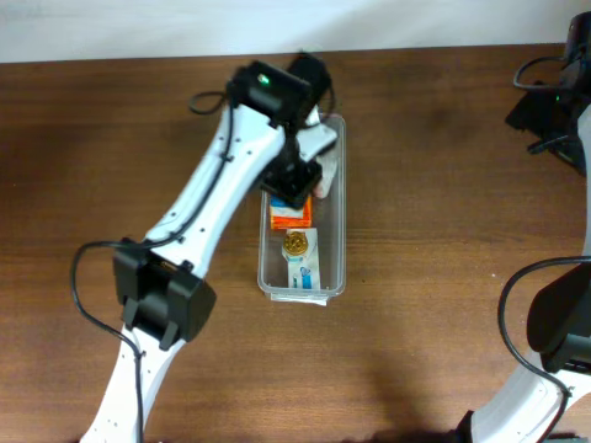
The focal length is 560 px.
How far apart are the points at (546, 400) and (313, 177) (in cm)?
37.0
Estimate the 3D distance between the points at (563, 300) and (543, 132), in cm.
31.6
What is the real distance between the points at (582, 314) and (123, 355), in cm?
45.8
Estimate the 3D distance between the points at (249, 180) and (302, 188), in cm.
16.5
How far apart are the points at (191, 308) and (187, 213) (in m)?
0.093
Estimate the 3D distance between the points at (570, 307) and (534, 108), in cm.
35.3
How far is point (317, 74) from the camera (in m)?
0.671
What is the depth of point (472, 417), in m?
0.700
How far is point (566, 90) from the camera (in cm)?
58.2
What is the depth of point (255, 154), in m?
0.573
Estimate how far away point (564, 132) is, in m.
0.683
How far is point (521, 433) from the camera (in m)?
0.623
